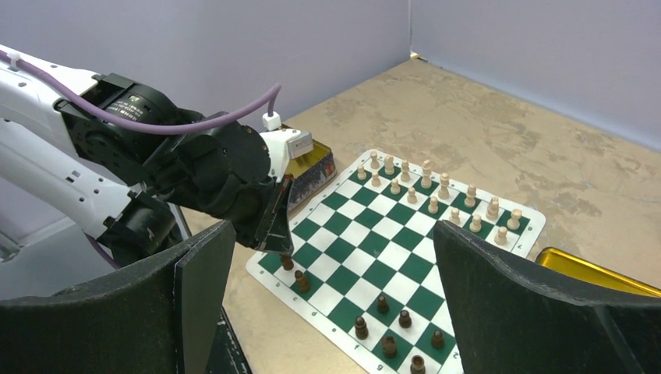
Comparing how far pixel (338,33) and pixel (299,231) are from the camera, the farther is pixel (338,33).
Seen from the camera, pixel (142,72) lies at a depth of 63 cm.
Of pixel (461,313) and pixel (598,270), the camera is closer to pixel (461,313).
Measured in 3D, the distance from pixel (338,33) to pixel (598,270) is 70 cm.
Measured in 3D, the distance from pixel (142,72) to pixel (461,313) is 71 cm.
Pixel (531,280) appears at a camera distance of 8 cm.
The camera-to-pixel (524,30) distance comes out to 67 cm.
